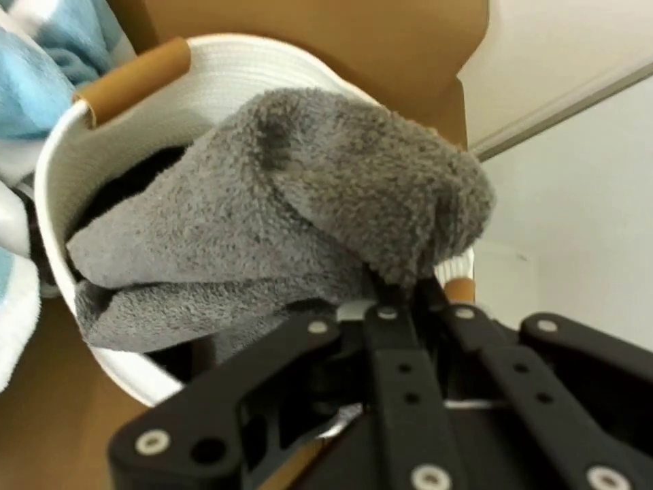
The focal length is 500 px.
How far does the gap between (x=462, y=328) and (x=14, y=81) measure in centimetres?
40.9

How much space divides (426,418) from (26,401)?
661 millimetres

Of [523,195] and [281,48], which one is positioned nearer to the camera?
[281,48]

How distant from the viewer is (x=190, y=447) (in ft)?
0.28

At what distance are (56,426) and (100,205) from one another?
0.29 metres

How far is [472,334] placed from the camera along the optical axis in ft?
0.40

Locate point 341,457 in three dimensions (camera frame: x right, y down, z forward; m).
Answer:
(0.003, 0.036, 0.085)

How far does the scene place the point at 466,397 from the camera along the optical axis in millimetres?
123

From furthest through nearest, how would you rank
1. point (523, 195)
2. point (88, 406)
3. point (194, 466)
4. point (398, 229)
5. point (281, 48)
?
point (523, 195) → point (88, 406) → point (281, 48) → point (398, 229) → point (194, 466)

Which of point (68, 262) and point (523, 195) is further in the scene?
point (523, 195)

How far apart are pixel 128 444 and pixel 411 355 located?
2.23 inches

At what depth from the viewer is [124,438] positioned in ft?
0.28

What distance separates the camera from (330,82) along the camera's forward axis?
0.55 meters

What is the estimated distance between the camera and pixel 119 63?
49.6 centimetres

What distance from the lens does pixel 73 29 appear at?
1.393ft

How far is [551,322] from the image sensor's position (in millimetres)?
125

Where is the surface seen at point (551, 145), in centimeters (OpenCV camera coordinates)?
(45.4, -20.0, 102.3)
